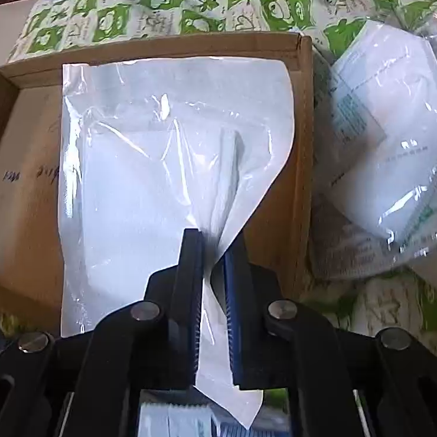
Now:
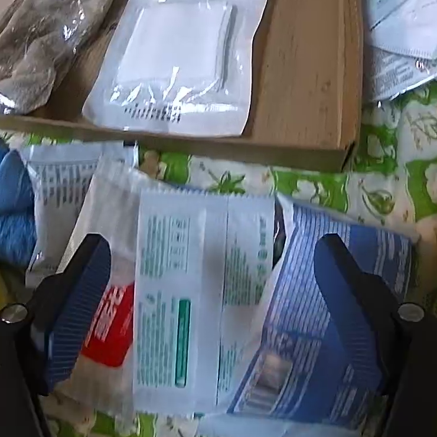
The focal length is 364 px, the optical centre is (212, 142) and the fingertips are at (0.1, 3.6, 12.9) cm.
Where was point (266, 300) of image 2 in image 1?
out of view
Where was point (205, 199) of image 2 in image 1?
[151, 408]
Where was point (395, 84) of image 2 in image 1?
[352, 265]
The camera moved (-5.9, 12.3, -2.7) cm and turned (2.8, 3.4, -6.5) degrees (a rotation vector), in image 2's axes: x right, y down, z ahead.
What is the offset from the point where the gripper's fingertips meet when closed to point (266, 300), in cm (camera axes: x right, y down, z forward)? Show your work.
Match in image 1: out of view, so can't triangulate
Estimated depth ≈ 15.2 cm
Right of the camera ≈ 2.4 cm
Down from the camera ≈ 7.1 cm
Offset = (right, down, depth) − fingertips = (2.4, 7.1, 15.2) − (0.1, 3.6, 12.9) = (2.3, 3.5, 2.3) cm
Between the fingers? no
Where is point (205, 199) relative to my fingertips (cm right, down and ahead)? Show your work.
Match in image 1: (151, 408)
Lens distortion: too large to triangulate
Estimated depth ≈ 17.7 cm
Right of the camera = (x − centre x) × depth ÷ focal length = (205 − 212) × 17.7 ÷ 364 = -0.3 cm
Down from the camera = (y − centre y) × depth ÷ focal length = (199 − 142) × 17.7 ÷ 364 = 2.8 cm
Offset = (right, down, depth) − fingertips = (-0.3, 2.8, 17.7) − (0.1, 3.6, 12.9) = (-0.4, -0.8, 4.8) cm
Between the fingers? no
